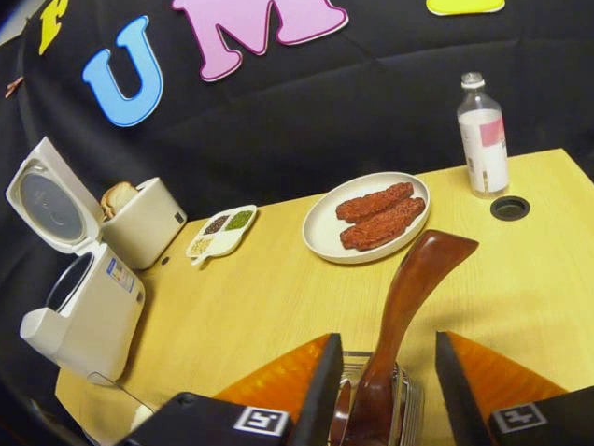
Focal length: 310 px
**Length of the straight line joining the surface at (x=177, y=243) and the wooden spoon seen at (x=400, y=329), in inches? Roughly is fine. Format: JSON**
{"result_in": 27}

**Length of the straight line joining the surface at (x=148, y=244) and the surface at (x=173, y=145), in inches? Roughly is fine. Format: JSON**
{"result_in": 12}

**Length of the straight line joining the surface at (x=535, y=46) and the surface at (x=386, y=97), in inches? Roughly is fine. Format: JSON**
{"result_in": 13}

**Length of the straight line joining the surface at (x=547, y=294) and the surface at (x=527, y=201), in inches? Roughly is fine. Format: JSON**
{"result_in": 7}

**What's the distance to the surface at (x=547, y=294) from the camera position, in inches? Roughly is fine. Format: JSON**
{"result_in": 8}

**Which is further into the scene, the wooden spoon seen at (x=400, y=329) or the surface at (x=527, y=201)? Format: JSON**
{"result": "surface at (x=527, y=201)"}

